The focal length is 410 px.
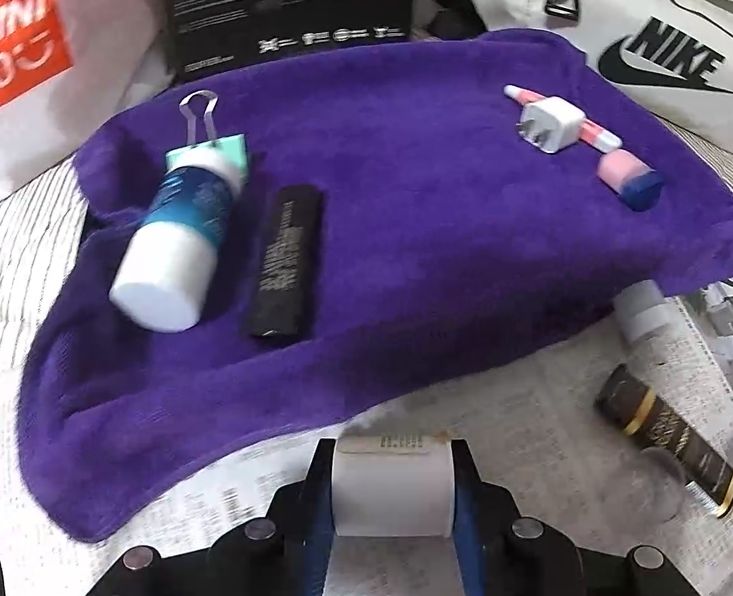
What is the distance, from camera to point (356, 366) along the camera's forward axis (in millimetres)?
113

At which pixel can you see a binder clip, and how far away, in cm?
(209, 129), 18.7 cm

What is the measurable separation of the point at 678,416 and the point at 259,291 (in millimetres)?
167

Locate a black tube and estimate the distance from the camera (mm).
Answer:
(285, 265), 153 mm

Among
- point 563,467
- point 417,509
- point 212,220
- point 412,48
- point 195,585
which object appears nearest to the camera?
point 195,585

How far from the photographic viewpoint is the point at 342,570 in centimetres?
10.5

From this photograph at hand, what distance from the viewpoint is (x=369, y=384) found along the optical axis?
0.404 feet

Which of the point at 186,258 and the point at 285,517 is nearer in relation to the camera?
the point at 285,517

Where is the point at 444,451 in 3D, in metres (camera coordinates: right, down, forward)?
(0.020, 0.039, 0.098)

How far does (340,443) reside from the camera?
104mm

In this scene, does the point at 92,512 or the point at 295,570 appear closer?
the point at 295,570

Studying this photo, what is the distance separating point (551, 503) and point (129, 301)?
0.165 m

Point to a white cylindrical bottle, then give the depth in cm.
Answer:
[392,495], 9.2 cm

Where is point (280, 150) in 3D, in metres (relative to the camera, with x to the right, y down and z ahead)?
(-0.049, -0.083, 0.216)

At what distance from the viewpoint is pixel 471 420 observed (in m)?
0.133

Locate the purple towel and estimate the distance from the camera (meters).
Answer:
[398, 205], 0.186 meters

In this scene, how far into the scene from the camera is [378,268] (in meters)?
0.165

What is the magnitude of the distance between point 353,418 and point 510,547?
75 mm

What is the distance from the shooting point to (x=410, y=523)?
0.301 feet

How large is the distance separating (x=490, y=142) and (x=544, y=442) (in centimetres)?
17.1

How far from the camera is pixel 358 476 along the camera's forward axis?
0.309 ft

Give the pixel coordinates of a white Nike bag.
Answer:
[664, 39]

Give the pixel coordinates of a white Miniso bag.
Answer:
(19,52)
